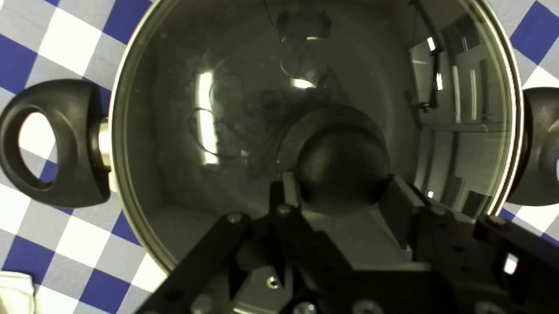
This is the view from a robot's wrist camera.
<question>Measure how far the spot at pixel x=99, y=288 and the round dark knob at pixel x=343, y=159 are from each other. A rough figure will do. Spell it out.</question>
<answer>twelve inches</answer>
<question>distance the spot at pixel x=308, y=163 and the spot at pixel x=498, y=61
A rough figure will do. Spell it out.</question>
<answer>five inches</answer>
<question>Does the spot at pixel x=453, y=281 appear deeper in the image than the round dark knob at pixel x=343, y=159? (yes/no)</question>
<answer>no</answer>
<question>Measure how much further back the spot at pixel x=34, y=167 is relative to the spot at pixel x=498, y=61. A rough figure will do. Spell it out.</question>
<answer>four inches</answer>
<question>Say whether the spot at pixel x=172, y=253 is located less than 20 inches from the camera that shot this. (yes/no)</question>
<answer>yes</answer>
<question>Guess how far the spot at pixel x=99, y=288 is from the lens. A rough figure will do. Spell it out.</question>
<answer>thirteen inches</answer>
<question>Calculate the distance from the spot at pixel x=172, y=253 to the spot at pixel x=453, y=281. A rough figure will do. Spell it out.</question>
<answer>seven inches</answer>
